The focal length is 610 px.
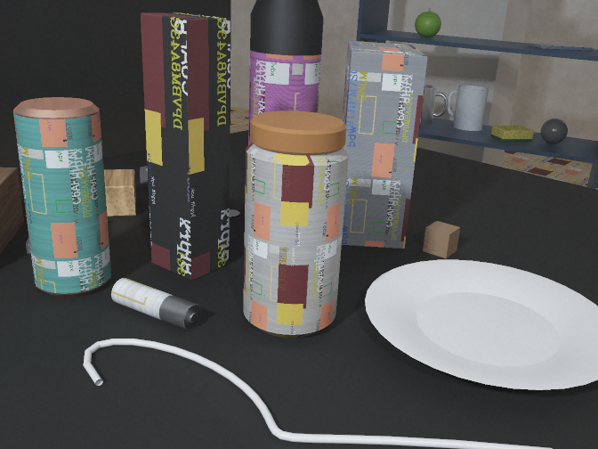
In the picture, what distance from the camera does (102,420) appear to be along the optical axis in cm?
32.4

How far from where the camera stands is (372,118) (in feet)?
1.667

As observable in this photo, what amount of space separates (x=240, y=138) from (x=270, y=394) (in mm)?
600

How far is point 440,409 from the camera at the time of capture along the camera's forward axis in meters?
0.342

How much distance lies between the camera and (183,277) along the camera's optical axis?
0.480m

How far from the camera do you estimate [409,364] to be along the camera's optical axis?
38.2 centimetres

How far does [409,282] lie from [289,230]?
13.6cm

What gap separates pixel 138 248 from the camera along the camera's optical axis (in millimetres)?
525

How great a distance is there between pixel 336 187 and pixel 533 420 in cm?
17.5

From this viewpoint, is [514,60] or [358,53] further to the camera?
[514,60]

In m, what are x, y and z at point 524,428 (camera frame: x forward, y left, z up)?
(0.329, -0.124, -0.112)

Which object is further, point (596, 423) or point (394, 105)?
point (394, 105)

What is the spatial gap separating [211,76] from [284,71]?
0.200 metres

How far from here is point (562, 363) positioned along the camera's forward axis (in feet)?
1.219

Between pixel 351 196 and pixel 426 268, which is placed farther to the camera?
pixel 351 196

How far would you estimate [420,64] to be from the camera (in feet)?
1.609

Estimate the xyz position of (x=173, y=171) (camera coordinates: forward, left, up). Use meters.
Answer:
(0.453, 0.093, 0.039)
